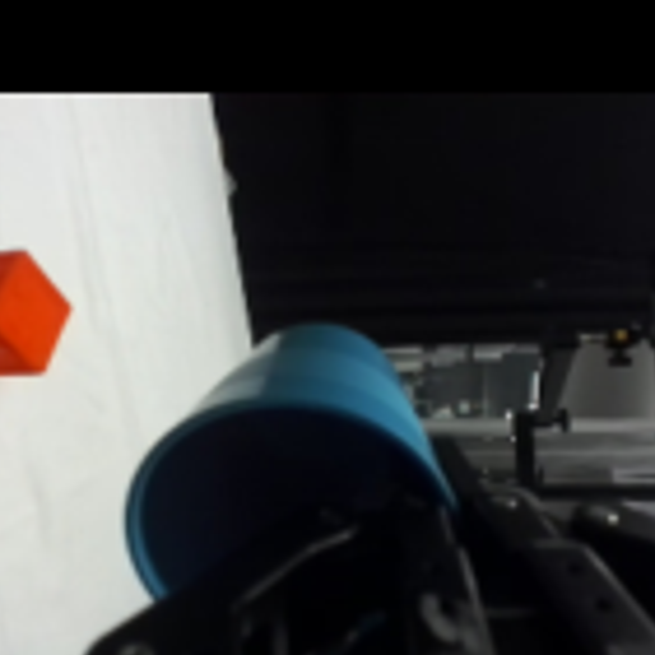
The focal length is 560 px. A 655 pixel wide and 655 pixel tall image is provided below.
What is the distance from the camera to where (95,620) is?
0.44 metres

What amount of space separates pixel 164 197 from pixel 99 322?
0.616 feet

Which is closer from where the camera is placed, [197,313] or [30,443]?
[30,443]

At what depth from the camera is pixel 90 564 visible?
17.53 inches

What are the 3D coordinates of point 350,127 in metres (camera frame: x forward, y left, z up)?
(1.521, -0.060, 0.512)

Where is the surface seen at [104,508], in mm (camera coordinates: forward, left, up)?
(468, 191, -155)

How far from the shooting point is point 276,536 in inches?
4.06

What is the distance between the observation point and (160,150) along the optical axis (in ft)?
2.02

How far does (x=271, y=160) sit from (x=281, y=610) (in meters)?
1.52

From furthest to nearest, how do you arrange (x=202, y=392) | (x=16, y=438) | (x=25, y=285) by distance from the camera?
(x=202, y=392) > (x=16, y=438) > (x=25, y=285)

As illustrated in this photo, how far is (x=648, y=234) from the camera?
1.64 meters

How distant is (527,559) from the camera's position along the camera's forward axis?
0.09 m

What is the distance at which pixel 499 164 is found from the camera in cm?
156.1

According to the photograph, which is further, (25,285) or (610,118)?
(610,118)

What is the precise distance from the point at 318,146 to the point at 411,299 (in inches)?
19.01

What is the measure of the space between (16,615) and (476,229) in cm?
146.9

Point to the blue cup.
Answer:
(285, 480)

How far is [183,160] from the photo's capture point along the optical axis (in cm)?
67.0
